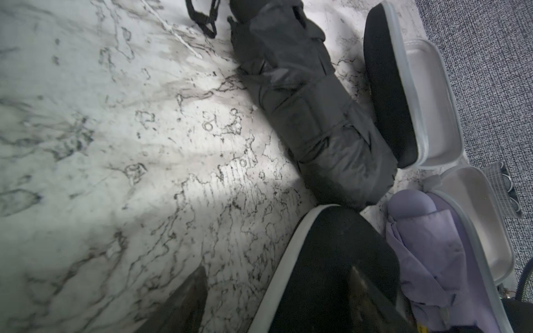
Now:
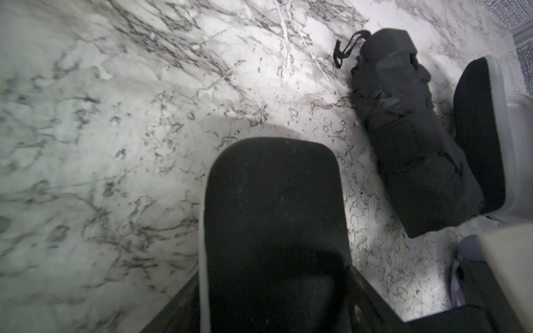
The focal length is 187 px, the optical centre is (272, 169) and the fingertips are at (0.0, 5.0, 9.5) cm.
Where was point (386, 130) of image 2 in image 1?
[283, 112]
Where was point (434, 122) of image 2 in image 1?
[334, 91]
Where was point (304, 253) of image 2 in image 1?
out of view
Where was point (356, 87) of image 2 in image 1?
[240, 61]
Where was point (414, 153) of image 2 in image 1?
[317, 134]
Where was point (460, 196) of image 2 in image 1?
[373, 172]
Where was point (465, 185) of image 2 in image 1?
[376, 158]
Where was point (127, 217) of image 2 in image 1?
out of view
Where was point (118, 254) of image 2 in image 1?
out of view
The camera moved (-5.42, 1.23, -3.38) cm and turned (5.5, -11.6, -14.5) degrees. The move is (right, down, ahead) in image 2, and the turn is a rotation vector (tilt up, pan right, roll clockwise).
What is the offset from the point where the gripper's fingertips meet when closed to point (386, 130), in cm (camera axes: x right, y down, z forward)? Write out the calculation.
In image 1: (283, 112)
Lens distortion: small
Without the rotation = (283, 112) rotated by (-5.5, 11.6, 14.5) degrees = (333, 139)
Shift in x = 333 - 386 = -53 px
Pixels from centre = 333 - 272 = 61 px
Depth = (focal length · move right - pixels from centre · move ahead) / shift = (187 · (-5.42) - 61 · (-3.38)) / (-53) = (-1013.54 - (-206.18)) / (-53) = -807.36 / (-53) = 15.2 cm
Right of the camera ≈ 9.3 cm
Down from the camera ≈ -3.0 cm
From the fingertips = (right, down, depth) - fingertips = (9.3, -3.0, 15.2) - (0.0, 5.0, 9.5) = (9.3, -8.0, 5.7) cm
Would the fingertips close on that exact spot? no
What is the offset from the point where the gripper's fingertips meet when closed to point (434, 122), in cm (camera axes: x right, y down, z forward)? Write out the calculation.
In image 1: (334, 91)
Lens distortion: small
Without the rotation = (334, 91) rotated by (-5.5, 11.6, 14.5) degrees = (394, 128)
Shift in x = 394 - 434 = -40 px
Pixels from centre = 394 - 272 = 122 px
Depth = (focal length · move right - pixels from centre · move ahead) / shift = (187 · (-5.42) - 122 · (-3.38)) / (-40) = (-1013.54 - (-412.36)) / (-40) = -601.18 / (-40) = 15.0 cm
Right of the camera ≈ 13.1 cm
Down from the camera ≈ -3.6 cm
From the fingertips = (right, down, depth) - fingertips = (13.1, -3.6, 15.0) - (0.0, 5.0, 9.5) = (13.1, -8.6, 5.5) cm
Would the fingertips close on that exact spot? no
